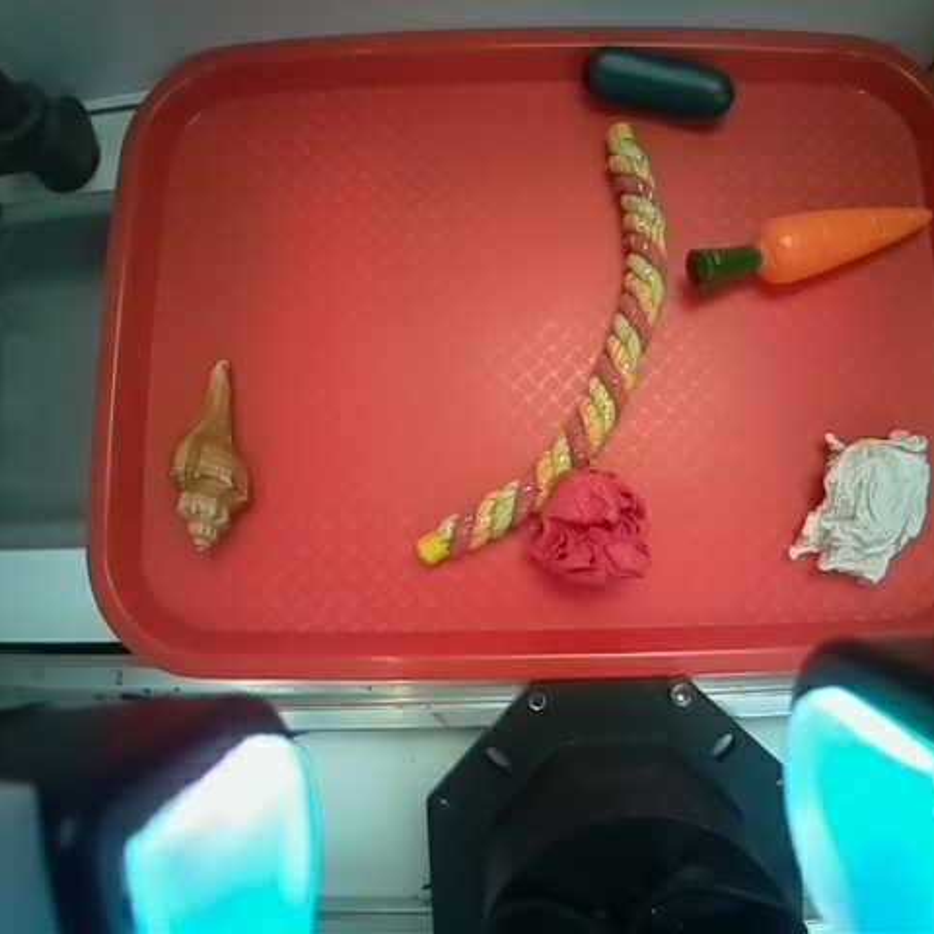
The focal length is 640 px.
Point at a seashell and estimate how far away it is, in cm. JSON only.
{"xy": [211, 460], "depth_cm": 27.3}
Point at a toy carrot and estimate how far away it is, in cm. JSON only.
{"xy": [824, 244], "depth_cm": 28.3}
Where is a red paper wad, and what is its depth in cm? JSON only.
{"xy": [590, 530], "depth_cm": 25.6}
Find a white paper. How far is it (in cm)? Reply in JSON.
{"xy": [862, 504], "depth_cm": 26.7}
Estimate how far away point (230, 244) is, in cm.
29.7
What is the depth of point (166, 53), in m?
0.295
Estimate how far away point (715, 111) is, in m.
0.300
